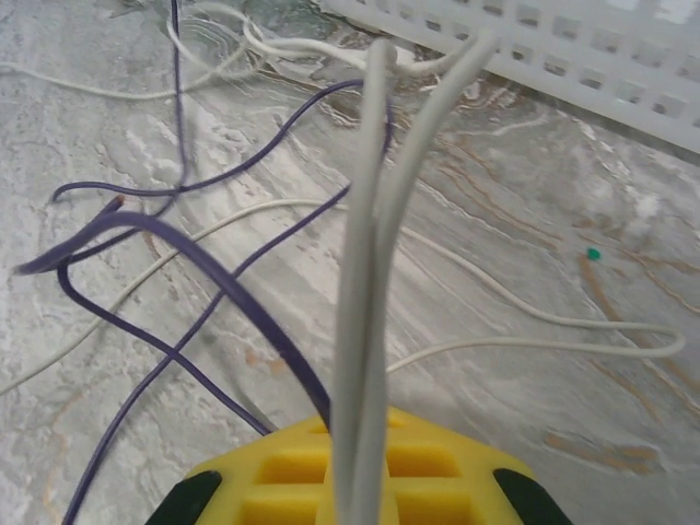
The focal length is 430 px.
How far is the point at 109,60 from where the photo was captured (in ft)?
0.588

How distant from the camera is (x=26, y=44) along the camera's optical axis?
191mm

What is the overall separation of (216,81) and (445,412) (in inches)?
5.74

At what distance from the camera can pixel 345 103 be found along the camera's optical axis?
153 millimetres

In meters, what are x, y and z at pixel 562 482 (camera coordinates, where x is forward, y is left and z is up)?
(0.091, -0.045, -0.047)

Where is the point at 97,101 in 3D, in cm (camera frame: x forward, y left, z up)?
(16.7, 10.0, 6.4)

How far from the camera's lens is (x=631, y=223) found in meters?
0.119

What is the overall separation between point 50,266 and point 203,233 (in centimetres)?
4.8

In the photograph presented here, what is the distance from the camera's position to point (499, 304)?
0.112 metres

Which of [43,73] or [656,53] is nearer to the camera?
[656,53]

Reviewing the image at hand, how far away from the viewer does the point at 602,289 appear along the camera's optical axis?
11.1cm

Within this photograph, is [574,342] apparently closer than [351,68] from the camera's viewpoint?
Yes

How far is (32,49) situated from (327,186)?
160 millimetres

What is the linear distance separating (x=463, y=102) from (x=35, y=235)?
149mm

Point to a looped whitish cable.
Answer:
[371, 272]

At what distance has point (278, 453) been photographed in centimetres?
7.1

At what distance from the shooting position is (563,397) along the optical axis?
0.099 m

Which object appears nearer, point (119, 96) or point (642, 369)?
point (642, 369)
